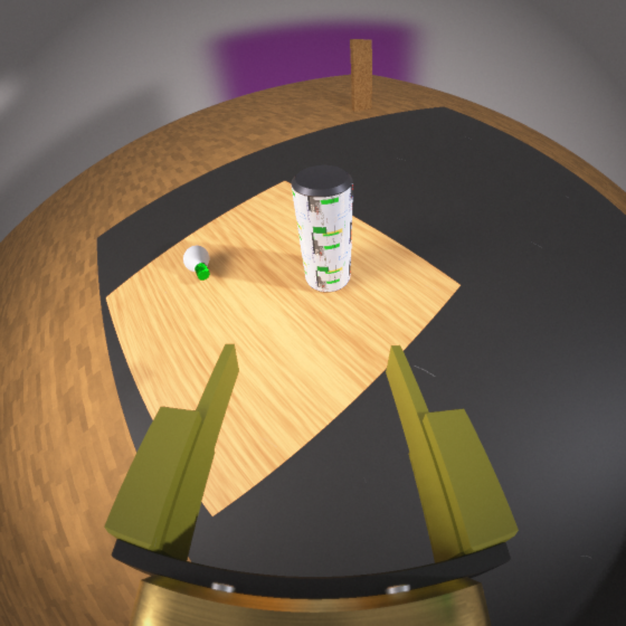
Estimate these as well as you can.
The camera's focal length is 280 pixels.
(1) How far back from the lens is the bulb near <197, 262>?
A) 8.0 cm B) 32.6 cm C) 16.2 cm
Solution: B
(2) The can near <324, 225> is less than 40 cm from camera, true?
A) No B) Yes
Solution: B
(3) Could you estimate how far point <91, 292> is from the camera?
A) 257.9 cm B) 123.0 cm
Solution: B
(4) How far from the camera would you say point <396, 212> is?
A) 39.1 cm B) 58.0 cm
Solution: A
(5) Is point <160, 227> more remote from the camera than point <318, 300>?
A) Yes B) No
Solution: A
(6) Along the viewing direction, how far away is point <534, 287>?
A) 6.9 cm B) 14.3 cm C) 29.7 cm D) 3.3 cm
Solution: C
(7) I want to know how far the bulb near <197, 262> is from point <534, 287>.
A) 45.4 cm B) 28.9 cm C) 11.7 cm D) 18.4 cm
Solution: A
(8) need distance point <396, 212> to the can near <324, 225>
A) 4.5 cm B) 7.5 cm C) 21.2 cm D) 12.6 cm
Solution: C
